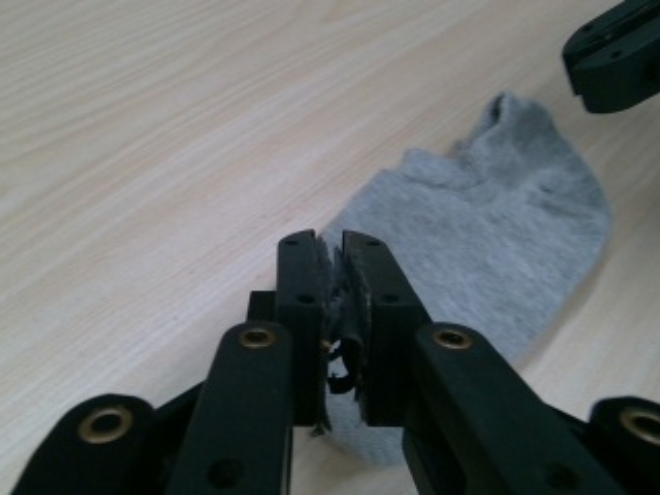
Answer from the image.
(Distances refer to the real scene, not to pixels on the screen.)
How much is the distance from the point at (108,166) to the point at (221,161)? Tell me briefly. They're about 50 mm apart.
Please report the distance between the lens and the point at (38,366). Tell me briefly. Its depth is about 140 mm.
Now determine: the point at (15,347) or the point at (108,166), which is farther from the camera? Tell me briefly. I think the point at (108,166).
